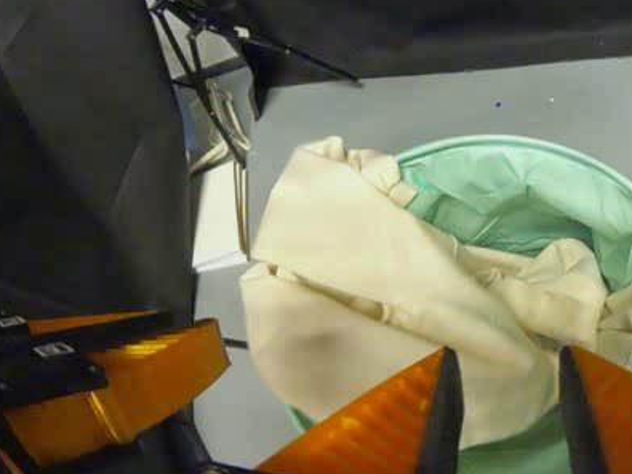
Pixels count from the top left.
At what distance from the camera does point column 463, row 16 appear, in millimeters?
roughly 797mm
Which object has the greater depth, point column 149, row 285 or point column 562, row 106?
point column 149, row 285
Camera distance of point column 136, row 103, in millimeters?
roughly 1090mm
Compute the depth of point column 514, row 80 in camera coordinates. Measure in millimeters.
roughly 948mm
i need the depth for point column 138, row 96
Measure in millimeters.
roughly 1091mm
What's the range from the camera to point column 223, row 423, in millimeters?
roughly 1111mm
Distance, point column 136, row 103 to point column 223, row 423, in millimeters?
roughly 816mm
